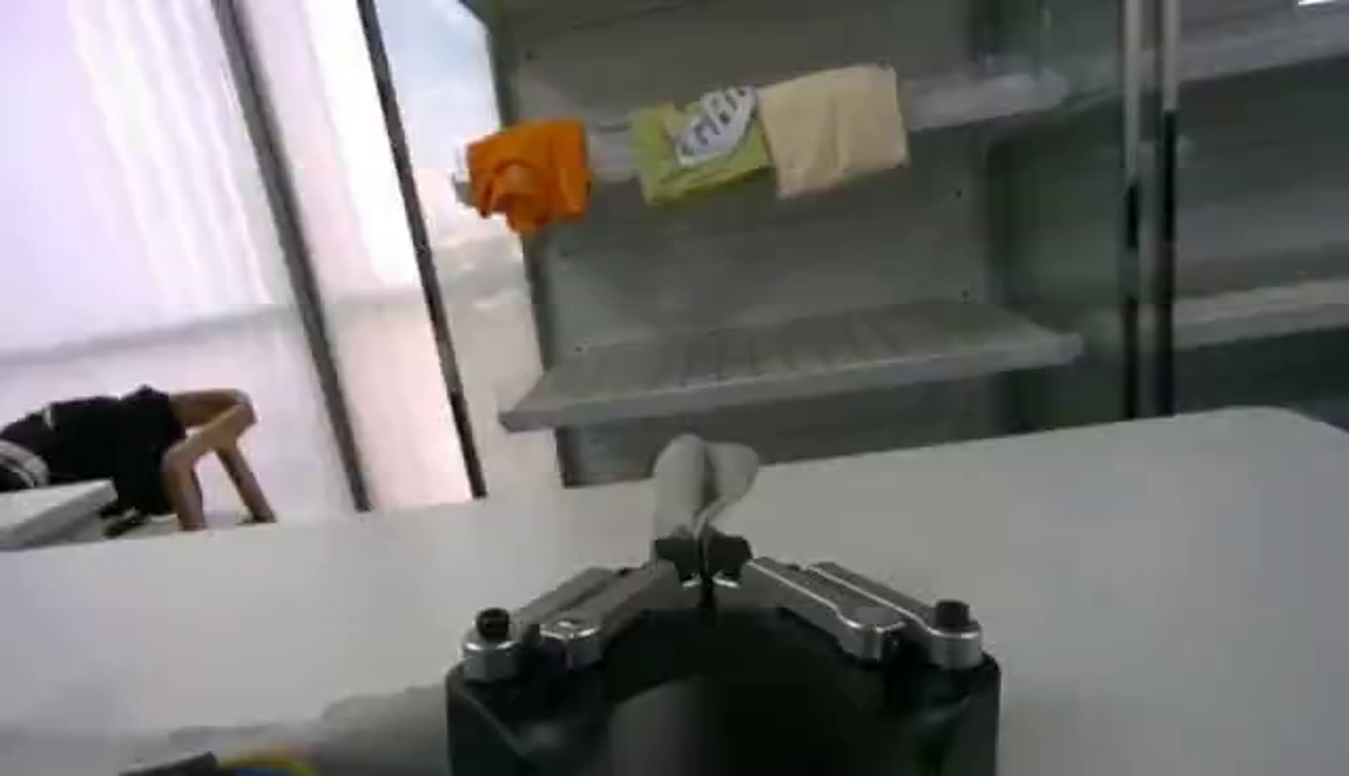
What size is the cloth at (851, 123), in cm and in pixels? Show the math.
Physical span ≈ 18.7 cm
Endpoints: (768, 143), (900, 112)
Span in the image = √((900 − 768)² + (143 − 112)²) = 136 px
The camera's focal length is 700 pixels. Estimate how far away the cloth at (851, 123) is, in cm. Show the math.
Depth = focal length × physical span ÷ span in the image = 700 × 18.7 ÷ 136 = 96.2 cm
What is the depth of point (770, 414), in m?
1.450
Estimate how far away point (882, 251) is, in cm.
137.5
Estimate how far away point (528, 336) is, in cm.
141.3
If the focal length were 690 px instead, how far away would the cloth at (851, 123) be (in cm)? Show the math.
Depth = focal length × physical span ÷ span in the image = 690 × 18.7 ÷ 136 = 94.9 cm
